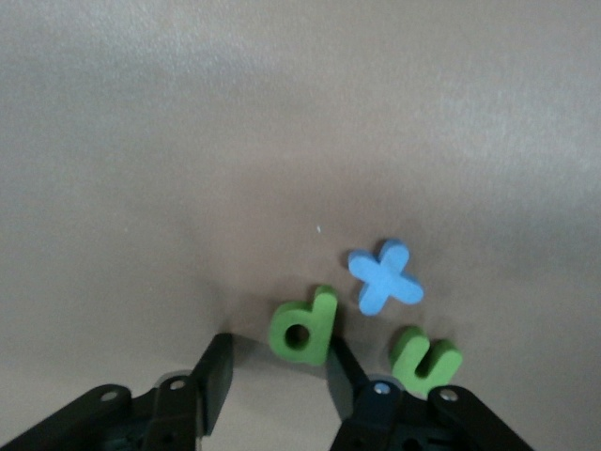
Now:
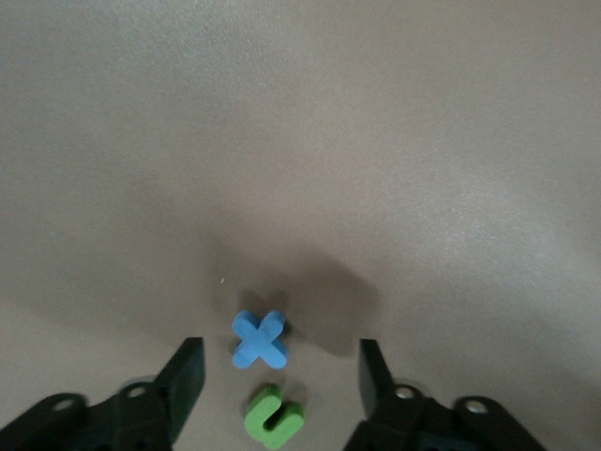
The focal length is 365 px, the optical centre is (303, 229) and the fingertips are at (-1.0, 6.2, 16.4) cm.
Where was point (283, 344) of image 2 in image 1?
[413, 273]
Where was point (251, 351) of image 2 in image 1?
[378, 292]
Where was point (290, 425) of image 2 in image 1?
[447, 364]
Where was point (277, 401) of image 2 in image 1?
[424, 342]
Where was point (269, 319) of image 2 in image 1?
[390, 248]
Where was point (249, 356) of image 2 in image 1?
[378, 298]
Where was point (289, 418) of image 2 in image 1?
[444, 357]
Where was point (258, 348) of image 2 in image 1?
[386, 285]
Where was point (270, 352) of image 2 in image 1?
[401, 286]
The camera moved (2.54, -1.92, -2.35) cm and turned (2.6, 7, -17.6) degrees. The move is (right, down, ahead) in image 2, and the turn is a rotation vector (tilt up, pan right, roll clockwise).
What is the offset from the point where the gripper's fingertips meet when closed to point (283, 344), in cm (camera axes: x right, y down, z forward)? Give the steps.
In image 1: (413, 273)
Lens distortion: small
Without the rotation = (413, 273) rotated by (-2.6, -7, 17.6) degrees = (347, 312)
Disparity in x = 347 − 283 = 64 px
Pixels from centre = 347 − 303 = 44 px
Depth = (focal length × move right − pixels from centre × move ahead) / disparity = (365 × 2.54 − 44 × (-2.35)) / 64 = (927.1 − (-103.4)) / 64 = 1030.5 / 64 = 16.1 cm
Right of the camera = (x − centre x) × depth / focal length = (283 − 303) × 16.1 / 365 = -0.9 cm
Down from the camera = (y − centre y) × depth / focal length = (344 − 229) × 16.1 / 365 = 5.1 cm
From the fingertips = (right, down, depth) − fingertips = (-0.9, 5.1, 16.1) − (-1.0, 6.2, 16.4) = (0.1, -1.1, -0.3) cm
Between the fingers? maybe
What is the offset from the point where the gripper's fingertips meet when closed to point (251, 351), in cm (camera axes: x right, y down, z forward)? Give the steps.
In image 1: (378, 292)
Lens distortion: small
Without the rotation = (378, 292) rotated by (-2.6, -7, 17.6) degrees = (309, 321)
Disparity in x = 309 − 251 = 58 px
Pixels from centre = 309 − 303 = 6 px
Depth = (focal length × move right − pixels from centre × move ahead) / disparity = (365 × 2.54 − 6 × (-2.35)) / 58 = (927.1 − (-14.1)) / 58 = 941.2 / 58 = 16.2 cm
Right of the camera = (x − centre x) × depth / focal length = (251 − 303) × 16.2 / 365 = -2.3 cm
Down from the camera = (y − centre y) × depth / focal length = (351 − 229) × 16.2 / 365 = 5.4 cm
From the fingertips = (right, down, depth) − fingertips = (-2.3, 5.4, 16.2) − (-1.0, 6.2, 16.4) = (-1.3, -0.8, -0.2) cm
Between the fingers? yes
